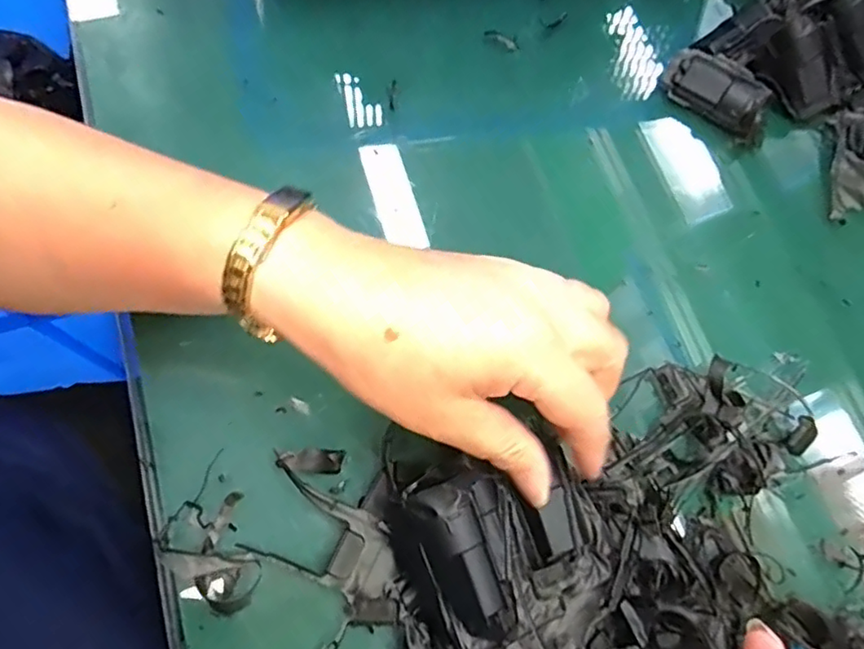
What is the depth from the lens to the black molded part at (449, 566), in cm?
23.1
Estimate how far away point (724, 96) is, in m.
0.349
